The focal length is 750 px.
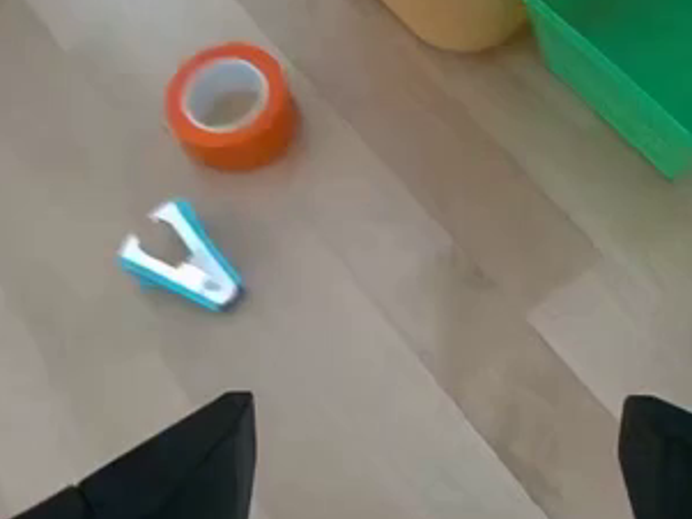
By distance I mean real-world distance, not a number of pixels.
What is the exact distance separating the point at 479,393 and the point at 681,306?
0.09 meters

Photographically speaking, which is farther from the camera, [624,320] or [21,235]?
[21,235]

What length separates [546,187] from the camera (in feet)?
1.14

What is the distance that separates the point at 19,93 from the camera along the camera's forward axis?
0.43 metres

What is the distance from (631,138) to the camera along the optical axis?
33.3 centimetres

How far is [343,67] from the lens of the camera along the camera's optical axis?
39.6 cm

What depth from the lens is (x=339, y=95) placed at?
15.35 inches

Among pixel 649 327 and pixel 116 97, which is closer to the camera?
pixel 649 327

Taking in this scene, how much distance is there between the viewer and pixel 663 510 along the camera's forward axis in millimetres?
90

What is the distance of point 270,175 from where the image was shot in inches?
14.91

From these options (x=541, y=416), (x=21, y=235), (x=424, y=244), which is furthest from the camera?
(x=21, y=235)

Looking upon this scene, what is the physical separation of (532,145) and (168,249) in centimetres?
18.4

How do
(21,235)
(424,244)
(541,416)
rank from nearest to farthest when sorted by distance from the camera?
(541,416)
(424,244)
(21,235)

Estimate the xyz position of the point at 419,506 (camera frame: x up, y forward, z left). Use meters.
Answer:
(-0.102, 0.301, -0.030)

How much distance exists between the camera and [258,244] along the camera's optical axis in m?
0.36

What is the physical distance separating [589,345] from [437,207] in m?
0.10

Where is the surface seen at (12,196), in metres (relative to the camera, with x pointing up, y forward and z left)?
(0.033, 0.404, 0.176)

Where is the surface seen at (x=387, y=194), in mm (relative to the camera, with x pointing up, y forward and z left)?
(31, 362, -20)

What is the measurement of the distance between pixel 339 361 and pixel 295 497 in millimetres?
61

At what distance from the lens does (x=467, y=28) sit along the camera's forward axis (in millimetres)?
359

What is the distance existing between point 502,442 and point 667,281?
10.1 centimetres

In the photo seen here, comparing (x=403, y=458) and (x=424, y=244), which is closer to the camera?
(x=403, y=458)

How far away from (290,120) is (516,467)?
19.9 centimetres
